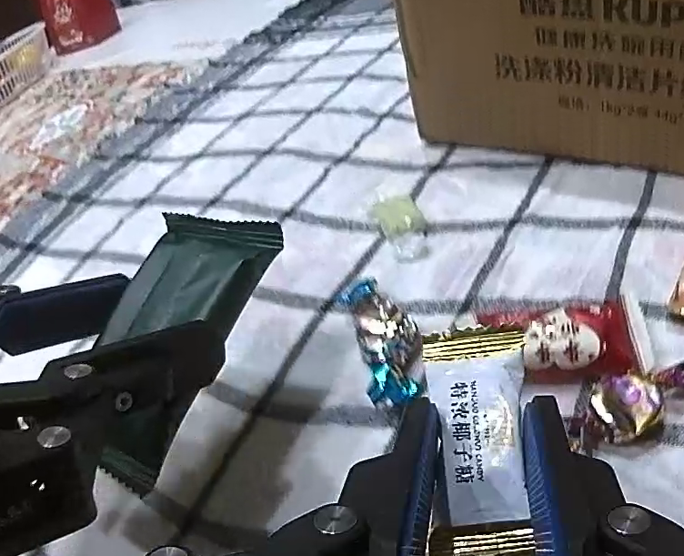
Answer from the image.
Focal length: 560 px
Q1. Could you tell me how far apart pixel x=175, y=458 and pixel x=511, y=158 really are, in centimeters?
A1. 21.6 cm or so.

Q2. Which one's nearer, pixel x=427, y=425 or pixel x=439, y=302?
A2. Pretty sure it's pixel x=427, y=425.

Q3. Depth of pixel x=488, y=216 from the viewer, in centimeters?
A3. The depth is 25.2 cm.

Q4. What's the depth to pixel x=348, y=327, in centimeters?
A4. Somewhere near 22.7 cm.

